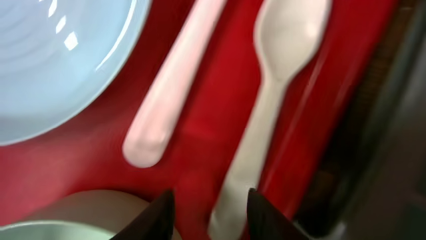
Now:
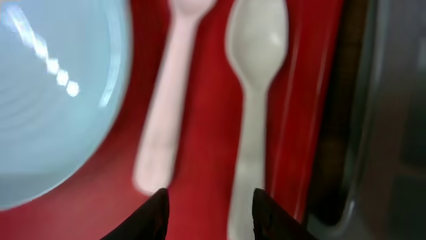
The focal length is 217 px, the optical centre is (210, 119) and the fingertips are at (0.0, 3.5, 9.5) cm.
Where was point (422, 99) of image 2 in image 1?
out of view
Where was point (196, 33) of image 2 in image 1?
[225, 4]
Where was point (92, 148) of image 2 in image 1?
[83, 105]
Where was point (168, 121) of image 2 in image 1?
[172, 95]
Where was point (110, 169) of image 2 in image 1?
[99, 132]
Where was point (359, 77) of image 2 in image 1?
[381, 94]
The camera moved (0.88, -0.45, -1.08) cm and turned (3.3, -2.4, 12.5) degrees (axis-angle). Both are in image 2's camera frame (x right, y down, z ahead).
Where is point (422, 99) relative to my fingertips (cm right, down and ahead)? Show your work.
In image 1: out of view, so can't triangulate
Estimated depth ≈ 12.6 cm
Right of the camera = (x - centre x) · depth / focal length = (422 - 210) · 12.6 / 217 = 12.3 cm
Down from the camera = (y - centre y) · depth / focal length = (99 - 119) · 12.6 / 217 = -1.2 cm
From the fingertips = (right, down, depth) - fingertips = (12.3, -1.2, 12.6) - (0.0, 3.5, 9.5) = (12.3, -4.7, 3.1) cm
Between the fingers? no
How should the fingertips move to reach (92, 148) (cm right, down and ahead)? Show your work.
In image 1: (83, 105)
Lens distortion: small
Corrected for the turn = (83, 105) rotated by (-3.3, 2.4, -12.5) degrees = (96, 144)
Parallax in x = 96 - 92 = 4 px, too small to triangulate
Estimated depth ≈ 12.0 cm
Right of the camera = (x - centre x) · depth / focal length = (92 - 210) · 12.0 / 217 = -6.5 cm
Down from the camera = (y - centre y) · depth / focal length = (148 - 119) · 12.0 / 217 = 1.6 cm
From the fingertips = (right, down, depth) - fingertips = (-6.5, 1.6, 12.0) - (0.0, 3.5, 9.5) = (-6.5, -1.9, 2.5) cm
Between the fingers? no
